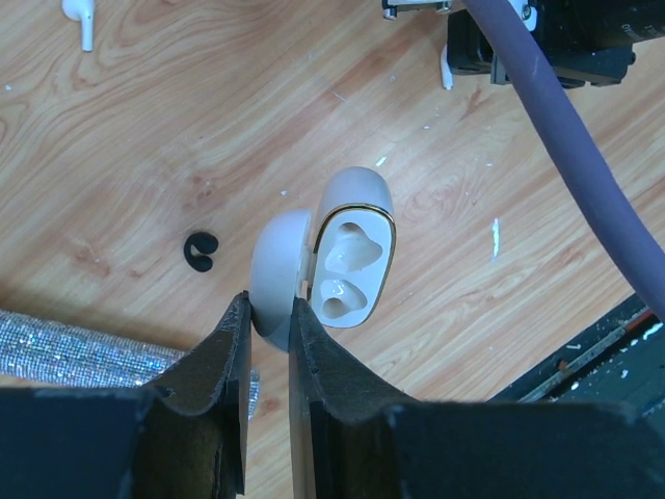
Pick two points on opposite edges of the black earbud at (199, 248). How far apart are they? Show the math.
Real size ~ 2.5 cm
Opposite edges: (194, 268), (205, 232)
Apparent size = sqrt((205 - 194)**2 + (268 - 232)**2) = 38 px
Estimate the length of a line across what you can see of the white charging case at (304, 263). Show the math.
Real size ~ 4.3 cm
Opposite edges: (251, 283), (394, 231)
Apparent size = sqrt((394 - 251)**2 + (283 - 231)**2) = 152 px
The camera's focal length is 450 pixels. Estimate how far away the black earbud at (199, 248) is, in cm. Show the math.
Distance = focal length * real size / apparent size = 450 * 2.5 / 38 = 29.6 cm
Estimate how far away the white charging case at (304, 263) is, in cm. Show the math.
Distance = focal length * real size / apparent size = 450 * 4.3 / 152 = 12.7 cm
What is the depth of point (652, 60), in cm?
31.0
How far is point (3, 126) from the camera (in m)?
0.28
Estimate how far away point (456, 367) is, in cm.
35.2
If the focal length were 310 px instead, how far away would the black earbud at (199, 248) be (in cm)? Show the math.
Distance = focal length * real size / apparent size = 310 * 2.5 / 38 = 20.4 cm
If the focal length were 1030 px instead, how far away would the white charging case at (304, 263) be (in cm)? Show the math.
Distance = focal length * real size / apparent size = 1030 * 4.3 / 152 = 29.1 cm
